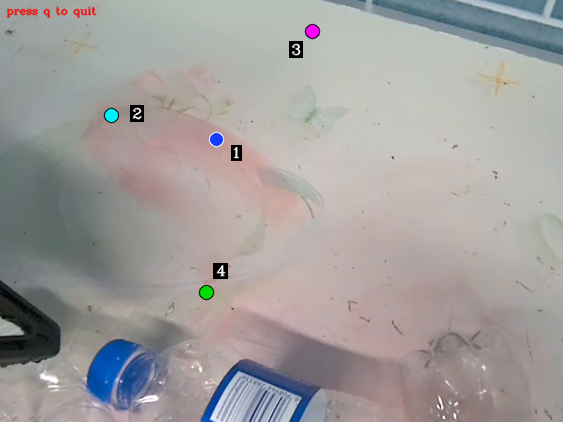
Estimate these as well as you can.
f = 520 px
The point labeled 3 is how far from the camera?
43.9 cm.
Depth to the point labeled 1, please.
38.9 cm.
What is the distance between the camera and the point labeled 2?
41.2 cm.
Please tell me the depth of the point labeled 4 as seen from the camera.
32.6 cm.
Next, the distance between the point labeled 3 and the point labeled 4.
22.8 cm.
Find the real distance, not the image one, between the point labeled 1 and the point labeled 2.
8.2 cm.
